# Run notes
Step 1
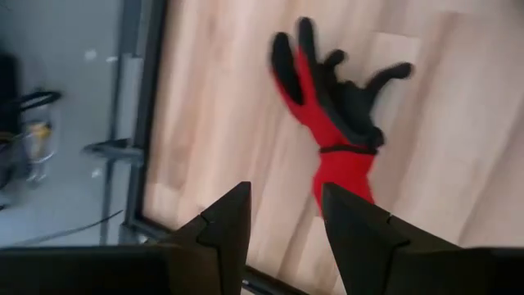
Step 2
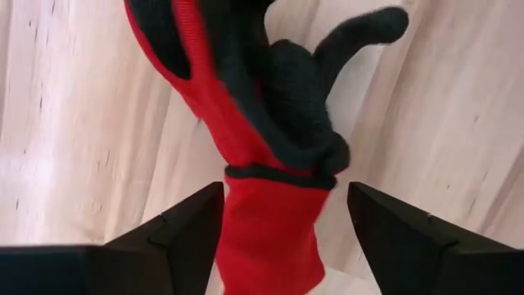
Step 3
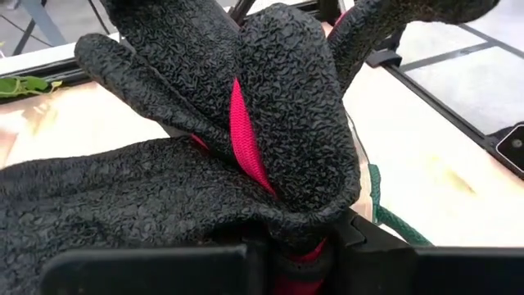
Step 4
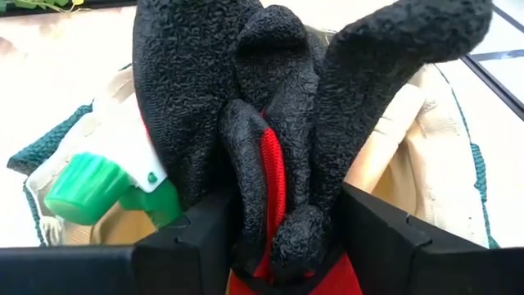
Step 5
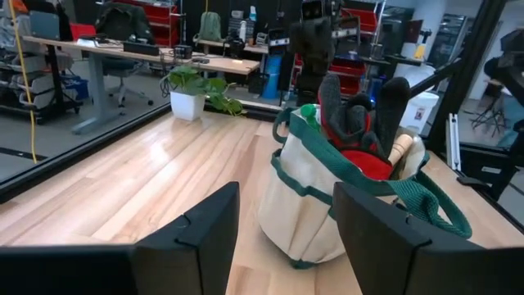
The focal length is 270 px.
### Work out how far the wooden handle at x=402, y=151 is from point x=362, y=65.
396.7 cm.

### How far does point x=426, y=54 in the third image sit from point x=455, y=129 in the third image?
204.1 cm.

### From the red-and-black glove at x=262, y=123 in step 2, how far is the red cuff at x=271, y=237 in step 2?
4.9 cm.

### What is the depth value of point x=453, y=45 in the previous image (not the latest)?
6.4 cm.

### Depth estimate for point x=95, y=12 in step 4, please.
42.2 cm.

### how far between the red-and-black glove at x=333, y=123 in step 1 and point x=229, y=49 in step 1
16.5 cm.

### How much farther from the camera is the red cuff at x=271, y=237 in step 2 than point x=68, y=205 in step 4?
3.5 cm.

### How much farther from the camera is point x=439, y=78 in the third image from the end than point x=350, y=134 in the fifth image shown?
153.1 cm.

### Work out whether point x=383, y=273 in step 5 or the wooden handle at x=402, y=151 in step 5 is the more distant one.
The wooden handle at x=402, y=151 in step 5.

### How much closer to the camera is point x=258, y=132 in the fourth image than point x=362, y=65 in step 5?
377.5 cm.

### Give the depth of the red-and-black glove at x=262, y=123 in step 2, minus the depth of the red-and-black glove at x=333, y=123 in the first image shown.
-12.7 cm.

